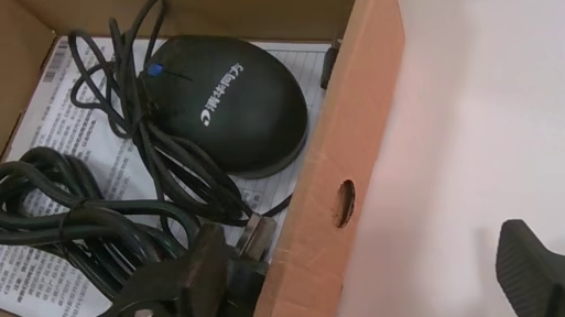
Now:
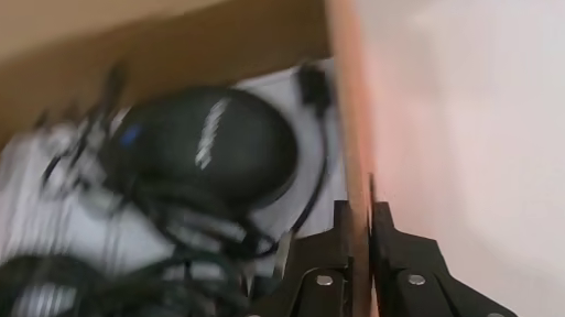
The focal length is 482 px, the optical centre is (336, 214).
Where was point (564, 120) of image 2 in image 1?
[514, 137]
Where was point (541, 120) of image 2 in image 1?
[493, 138]
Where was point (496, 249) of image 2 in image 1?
[453, 264]
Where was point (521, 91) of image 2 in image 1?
[474, 111]
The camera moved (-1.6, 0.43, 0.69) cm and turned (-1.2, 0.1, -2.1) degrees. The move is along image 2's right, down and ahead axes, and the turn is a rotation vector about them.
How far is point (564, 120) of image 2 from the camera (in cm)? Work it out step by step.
Match in image 1: (514, 137)
Lens distortion: small
Corrected for the turn = (514, 137) rotated by (1.2, -0.1, 2.1) degrees = (517, 133)
Disparity in x = 517 - 564 = -47 px
Pixels from centre = 517 - 336 = 181 px
Depth = (focal length * move right - pixels from centre * move ahead) / disparity = (482 * (-1.6) - 181 * 0.69) / (-47) = (-771.2 - 124.89) / (-47) = -896.09 / (-47) = 19.1 cm
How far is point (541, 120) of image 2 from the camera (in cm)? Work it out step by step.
Match in image 1: (493, 138)
Lens distortion: small
Corrected for the turn = (493, 138) rotated by (1.2, -0.1, 2.1) degrees = (495, 133)
Disparity in x = 495 - 541 = -46 px
Pixels from centre = 495 - 336 = 159 px
Depth = (focal length * move right - pixels from centre * move ahead) / disparity = (482 * (-1.6) - 159 * 0.69) / (-46) = (-771.2 - 109.71) / (-46) = -880.91 / (-46) = 19.2 cm
